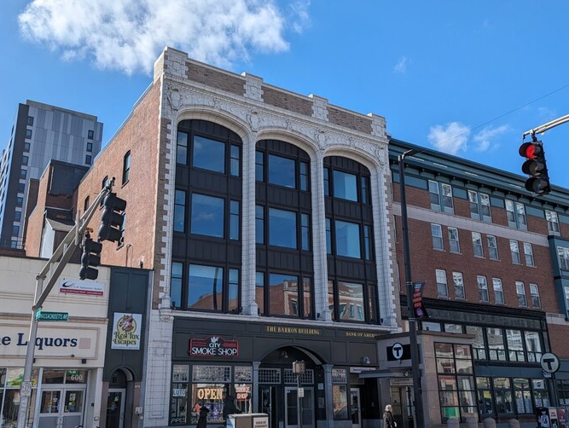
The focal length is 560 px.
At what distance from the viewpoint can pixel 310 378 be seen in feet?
96.2

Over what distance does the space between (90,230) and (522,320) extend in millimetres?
33604

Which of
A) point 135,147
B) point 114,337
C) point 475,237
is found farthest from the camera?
point 475,237

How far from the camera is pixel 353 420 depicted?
29.8 metres

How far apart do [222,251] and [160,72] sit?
31.7ft

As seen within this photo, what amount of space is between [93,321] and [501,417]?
25.7 m

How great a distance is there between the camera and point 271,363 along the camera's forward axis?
2824 centimetres

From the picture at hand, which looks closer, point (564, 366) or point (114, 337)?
point (114, 337)

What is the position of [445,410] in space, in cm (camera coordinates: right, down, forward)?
(715, 872, 2500)

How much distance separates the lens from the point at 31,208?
58385mm

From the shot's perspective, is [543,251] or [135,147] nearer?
[135,147]

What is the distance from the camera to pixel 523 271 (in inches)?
1636

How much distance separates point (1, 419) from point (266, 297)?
42.5ft

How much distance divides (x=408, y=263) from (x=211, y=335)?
962 cm

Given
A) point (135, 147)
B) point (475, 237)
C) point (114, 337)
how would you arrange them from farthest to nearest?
1. point (475, 237)
2. point (135, 147)
3. point (114, 337)

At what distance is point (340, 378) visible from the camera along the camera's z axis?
29693 mm

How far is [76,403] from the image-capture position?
77.7 feet

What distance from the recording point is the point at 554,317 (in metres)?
41.6

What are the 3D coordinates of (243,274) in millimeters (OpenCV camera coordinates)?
(-2069, 3078, 28365)

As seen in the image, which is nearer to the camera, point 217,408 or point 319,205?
point 217,408

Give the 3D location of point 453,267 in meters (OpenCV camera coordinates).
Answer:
(11.23, 3.55, 37.64)

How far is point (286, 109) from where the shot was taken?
3215cm

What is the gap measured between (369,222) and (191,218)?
38.2 feet
